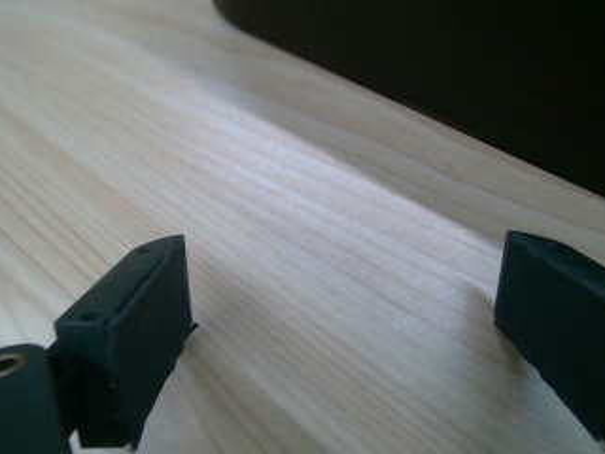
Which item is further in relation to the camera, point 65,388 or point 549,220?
point 549,220

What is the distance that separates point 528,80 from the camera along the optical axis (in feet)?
0.346

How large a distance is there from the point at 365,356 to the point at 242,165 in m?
0.069

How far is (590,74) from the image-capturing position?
0.095 meters

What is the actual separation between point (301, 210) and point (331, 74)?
0.059m

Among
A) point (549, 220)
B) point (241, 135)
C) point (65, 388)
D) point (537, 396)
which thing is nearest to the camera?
point (65, 388)

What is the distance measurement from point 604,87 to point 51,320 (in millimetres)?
150

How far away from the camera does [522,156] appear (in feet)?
0.406

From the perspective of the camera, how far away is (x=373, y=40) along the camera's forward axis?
0.128 m

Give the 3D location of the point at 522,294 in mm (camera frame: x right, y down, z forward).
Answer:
(43, 13, 79)

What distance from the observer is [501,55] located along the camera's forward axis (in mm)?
105

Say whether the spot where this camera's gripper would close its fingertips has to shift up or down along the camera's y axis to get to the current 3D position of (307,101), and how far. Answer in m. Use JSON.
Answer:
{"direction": "up", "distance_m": 0.050}

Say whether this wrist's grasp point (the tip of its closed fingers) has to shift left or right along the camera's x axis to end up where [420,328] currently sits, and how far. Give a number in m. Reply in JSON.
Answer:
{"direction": "right", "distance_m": 0.019}

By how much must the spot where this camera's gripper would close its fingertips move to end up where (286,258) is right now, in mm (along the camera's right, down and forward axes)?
(-15, 2, 2)

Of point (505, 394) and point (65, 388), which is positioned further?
point (505, 394)

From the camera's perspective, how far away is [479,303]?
10.4 centimetres

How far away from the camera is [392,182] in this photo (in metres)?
0.124

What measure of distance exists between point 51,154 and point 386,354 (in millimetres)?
125

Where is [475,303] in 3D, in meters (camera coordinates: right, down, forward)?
(0.044, 0.020, 0.104)

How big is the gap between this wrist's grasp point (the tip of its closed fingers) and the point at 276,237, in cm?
1.9

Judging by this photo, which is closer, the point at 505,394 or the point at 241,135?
the point at 505,394

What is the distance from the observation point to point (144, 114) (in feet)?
0.477

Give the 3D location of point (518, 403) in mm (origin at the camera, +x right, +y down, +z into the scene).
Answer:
(49, 40, 92)

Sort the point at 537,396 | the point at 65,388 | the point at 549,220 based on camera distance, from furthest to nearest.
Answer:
the point at 549,220
the point at 537,396
the point at 65,388

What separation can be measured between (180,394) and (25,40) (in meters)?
0.163

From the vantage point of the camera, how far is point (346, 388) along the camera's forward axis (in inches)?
3.80
